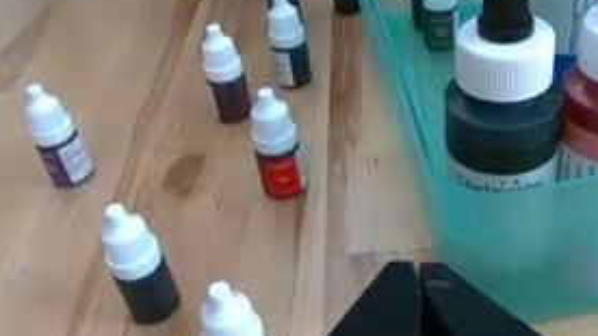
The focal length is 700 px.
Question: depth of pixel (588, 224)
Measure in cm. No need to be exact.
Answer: 19

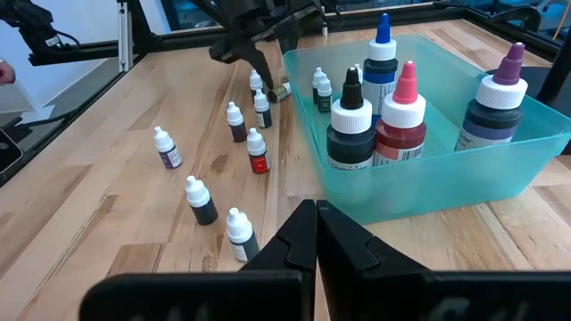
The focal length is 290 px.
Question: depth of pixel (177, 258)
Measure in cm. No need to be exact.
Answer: 23

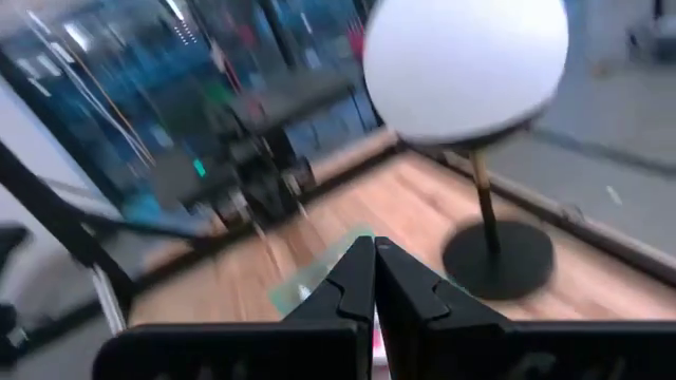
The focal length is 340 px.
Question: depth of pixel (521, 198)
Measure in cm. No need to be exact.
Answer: 57

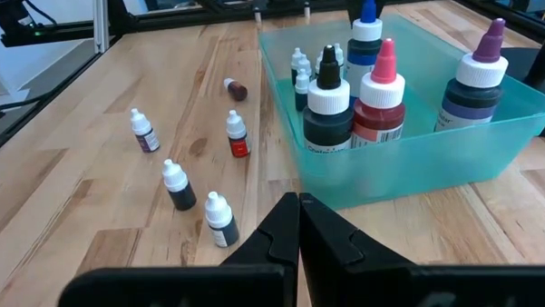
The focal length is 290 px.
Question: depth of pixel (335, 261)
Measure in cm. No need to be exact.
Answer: 6

